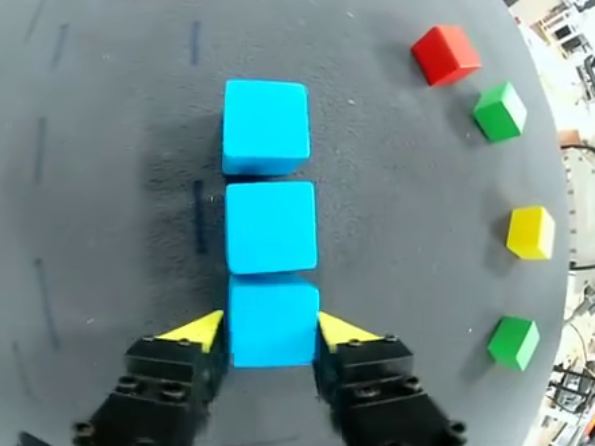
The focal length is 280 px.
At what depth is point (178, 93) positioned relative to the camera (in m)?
0.113

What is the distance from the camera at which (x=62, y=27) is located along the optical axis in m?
0.093

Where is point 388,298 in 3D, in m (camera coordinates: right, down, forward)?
(0.047, 0.039, 0.137)

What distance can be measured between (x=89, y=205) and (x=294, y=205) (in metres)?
0.091

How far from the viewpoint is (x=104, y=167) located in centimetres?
10.3

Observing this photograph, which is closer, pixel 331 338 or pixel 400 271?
pixel 331 338

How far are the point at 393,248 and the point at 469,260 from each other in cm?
6.3

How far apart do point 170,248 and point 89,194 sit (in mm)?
46

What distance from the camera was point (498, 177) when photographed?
0.169m

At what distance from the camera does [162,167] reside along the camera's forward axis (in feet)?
0.363

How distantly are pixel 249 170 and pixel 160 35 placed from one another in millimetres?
92

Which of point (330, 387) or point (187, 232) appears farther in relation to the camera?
point (187, 232)

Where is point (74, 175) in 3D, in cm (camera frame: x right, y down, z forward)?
(-10.1, -2.0, 9.9)

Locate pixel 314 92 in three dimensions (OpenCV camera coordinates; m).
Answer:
(0.010, -0.065, 0.131)

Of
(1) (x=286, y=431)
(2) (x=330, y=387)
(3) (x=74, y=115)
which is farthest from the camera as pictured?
(1) (x=286, y=431)

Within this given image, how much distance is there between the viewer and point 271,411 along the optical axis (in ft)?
0.390

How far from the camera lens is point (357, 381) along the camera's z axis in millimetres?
68

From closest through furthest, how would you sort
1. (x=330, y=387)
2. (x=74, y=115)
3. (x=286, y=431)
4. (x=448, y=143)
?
(x=330, y=387), (x=74, y=115), (x=286, y=431), (x=448, y=143)

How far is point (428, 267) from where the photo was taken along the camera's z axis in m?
0.145

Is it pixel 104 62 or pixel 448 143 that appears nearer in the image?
pixel 104 62

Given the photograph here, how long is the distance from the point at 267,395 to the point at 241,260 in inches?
3.05

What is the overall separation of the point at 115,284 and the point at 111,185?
1.74 inches

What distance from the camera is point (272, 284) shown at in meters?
0.093
